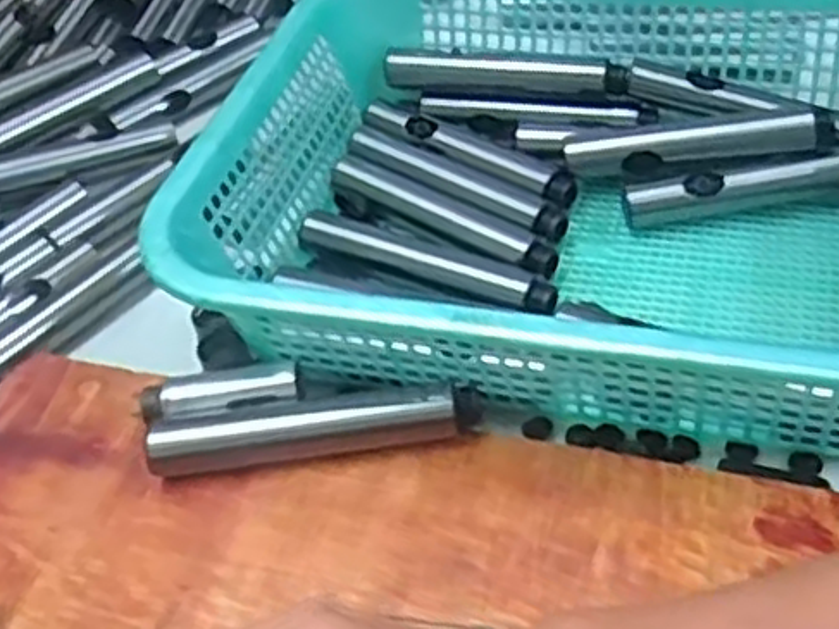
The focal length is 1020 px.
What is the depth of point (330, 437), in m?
0.47
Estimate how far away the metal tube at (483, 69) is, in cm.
65.4
